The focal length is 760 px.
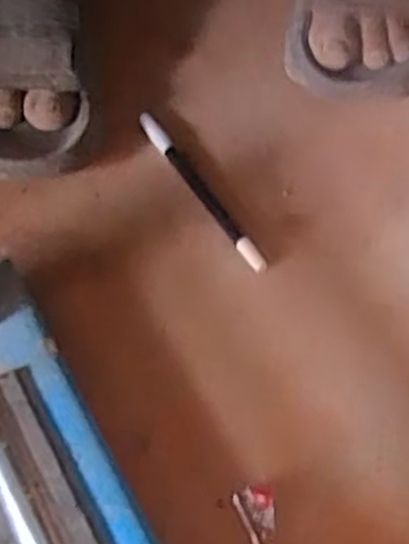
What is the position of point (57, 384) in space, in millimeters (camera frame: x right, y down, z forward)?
(-79, 61, 414)

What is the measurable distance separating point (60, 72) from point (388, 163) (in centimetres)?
22.9

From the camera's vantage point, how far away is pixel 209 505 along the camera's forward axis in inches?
15.87

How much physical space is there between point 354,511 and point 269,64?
0.327 meters

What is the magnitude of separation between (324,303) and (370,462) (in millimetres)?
97

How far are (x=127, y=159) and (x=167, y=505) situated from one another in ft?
0.777

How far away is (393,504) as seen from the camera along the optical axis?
40.3 centimetres

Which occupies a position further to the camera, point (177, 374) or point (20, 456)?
point (177, 374)

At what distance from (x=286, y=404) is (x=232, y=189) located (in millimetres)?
157

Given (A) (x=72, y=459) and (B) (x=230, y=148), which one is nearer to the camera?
(A) (x=72, y=459)

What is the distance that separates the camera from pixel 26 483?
1.051ft

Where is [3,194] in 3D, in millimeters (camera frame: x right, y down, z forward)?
(-133, -51, 513)

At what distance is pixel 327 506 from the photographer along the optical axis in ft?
1.315

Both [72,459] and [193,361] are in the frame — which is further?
[193,361]

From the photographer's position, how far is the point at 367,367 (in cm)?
44.0

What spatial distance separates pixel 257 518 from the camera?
15.55 inches

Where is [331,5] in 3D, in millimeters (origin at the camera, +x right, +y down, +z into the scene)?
(89, -186, 533)

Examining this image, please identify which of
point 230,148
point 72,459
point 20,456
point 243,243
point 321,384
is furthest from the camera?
point 230,148

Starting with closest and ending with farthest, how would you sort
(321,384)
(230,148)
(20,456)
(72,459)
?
(20,456) → (72,459) → (321,384) → (230,148)

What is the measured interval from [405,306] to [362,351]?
0.044 m

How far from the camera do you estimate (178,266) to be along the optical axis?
48.1 centimetres

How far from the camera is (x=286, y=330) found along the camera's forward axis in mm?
448

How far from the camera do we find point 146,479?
41.2 centimetres
